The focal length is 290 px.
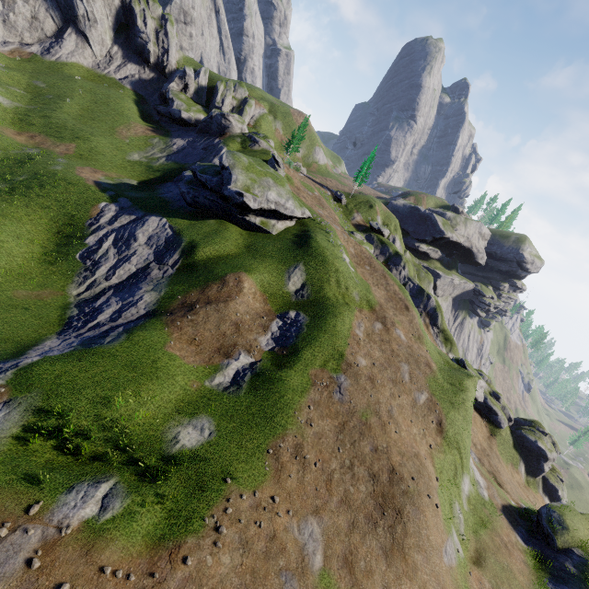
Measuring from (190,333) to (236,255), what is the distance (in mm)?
11280

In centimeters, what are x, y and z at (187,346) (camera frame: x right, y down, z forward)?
(-798, 387, 2191)

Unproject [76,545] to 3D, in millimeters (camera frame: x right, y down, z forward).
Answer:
(-7853, 9048, 10625)

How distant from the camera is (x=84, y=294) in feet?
88.8

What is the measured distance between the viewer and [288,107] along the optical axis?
233 feet

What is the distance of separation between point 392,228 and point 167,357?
53944 millimetres

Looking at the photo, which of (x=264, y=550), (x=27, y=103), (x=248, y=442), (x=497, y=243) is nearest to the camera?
(x=264, y=550)

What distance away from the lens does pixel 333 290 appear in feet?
103

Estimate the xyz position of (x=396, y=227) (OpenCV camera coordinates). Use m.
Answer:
(21.53, -14.12, 62.34)

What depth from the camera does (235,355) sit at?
22609 mm

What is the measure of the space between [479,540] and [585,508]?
8292 cm

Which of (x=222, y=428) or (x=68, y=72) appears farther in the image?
(x=68, y=72)

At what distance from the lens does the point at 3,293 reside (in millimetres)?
23969

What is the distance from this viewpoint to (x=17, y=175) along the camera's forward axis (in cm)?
3306

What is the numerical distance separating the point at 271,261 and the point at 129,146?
35.5m

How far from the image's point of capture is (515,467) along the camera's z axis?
3812 cm

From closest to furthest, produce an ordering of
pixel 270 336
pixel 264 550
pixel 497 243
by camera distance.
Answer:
pixel 264 550, pixel 270 336, pixel 497 243

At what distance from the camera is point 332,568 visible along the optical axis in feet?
44.5

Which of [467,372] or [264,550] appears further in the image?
[467,372]

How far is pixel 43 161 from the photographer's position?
35750 mm

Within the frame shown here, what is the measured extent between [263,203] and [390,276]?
2003cm

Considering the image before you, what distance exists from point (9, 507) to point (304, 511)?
1222 cm

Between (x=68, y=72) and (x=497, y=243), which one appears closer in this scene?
(x=68, y=72)
